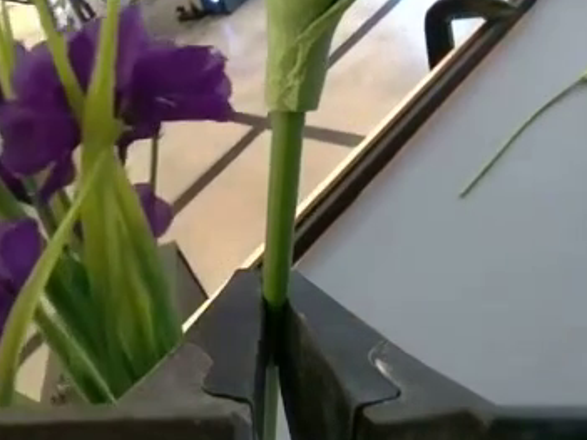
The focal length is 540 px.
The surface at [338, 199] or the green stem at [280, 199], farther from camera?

surface at [338, 199]

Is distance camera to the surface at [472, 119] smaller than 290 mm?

No.

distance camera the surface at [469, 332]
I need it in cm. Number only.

38

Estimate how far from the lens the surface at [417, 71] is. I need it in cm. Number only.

224

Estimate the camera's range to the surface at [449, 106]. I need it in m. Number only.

0.58

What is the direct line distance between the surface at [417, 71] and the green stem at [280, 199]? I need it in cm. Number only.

229

